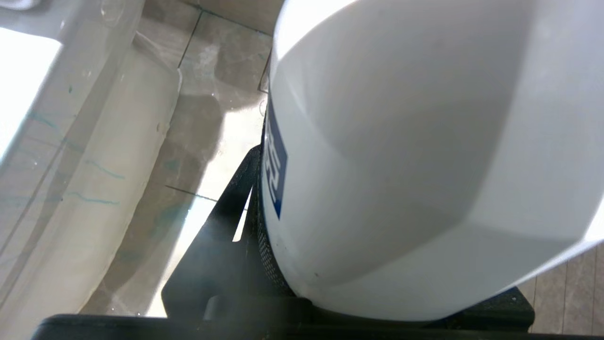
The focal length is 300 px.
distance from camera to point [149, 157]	54 cm
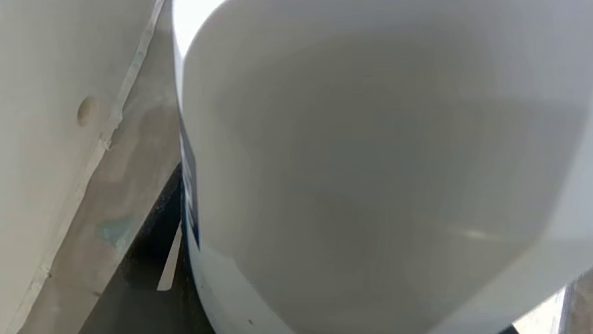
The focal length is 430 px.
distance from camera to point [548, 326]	28 cm
